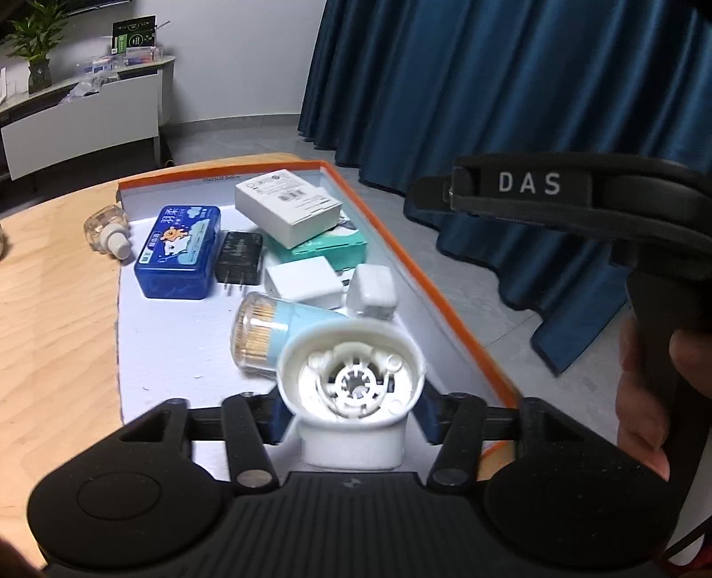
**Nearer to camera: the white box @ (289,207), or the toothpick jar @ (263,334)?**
The toothpick jar

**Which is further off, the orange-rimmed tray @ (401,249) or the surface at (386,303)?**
The orange-rimmed tray @ (401,249)

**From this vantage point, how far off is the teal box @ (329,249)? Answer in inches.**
10.2 in

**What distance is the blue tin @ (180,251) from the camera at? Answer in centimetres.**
21.6 cm

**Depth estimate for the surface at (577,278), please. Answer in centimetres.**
73.3 cm

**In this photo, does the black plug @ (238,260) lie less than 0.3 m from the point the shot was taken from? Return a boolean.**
True

